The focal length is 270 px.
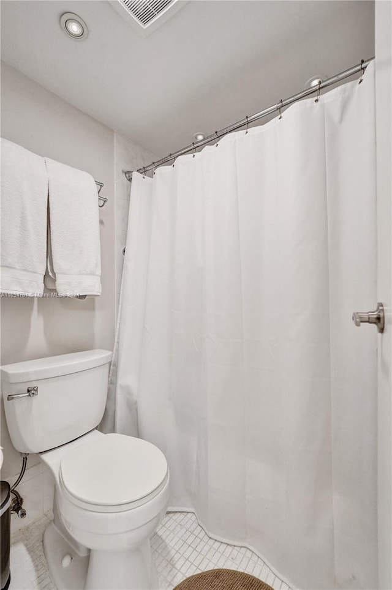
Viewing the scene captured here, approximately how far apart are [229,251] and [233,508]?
1154 mm

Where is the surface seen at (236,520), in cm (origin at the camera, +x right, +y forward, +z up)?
(18, 121, -100)

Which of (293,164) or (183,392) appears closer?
(293,164)

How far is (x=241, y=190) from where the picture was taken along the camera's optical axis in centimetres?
124

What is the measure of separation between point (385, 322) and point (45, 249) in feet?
4.26

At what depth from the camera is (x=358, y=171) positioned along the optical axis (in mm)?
973

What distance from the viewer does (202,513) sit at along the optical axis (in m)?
1.30

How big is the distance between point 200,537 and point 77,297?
1302 millimetres

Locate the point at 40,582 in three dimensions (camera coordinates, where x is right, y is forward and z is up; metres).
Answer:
(-0.60, 1.05, -1.11)

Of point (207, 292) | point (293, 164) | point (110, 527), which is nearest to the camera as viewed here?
point (110, 527)

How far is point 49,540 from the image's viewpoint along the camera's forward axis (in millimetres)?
1208

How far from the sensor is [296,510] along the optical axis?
1047 mm

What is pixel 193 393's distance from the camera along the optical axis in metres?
1.39

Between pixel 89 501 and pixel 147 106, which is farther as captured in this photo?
pixel 147 106

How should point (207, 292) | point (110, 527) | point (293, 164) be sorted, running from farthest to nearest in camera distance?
point (207, 292), point (293, 164), point (110, 527)

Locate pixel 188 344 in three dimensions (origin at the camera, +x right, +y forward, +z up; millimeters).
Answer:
(-36, 1404, -257)

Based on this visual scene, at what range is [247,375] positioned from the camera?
1.21m

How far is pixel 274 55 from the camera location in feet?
3.86

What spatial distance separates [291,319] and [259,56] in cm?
114

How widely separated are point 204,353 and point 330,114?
3.63 ft

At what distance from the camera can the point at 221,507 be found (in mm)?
1236

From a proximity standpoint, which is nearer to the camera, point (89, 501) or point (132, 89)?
point (89, 501)

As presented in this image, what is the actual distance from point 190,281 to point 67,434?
918 mm
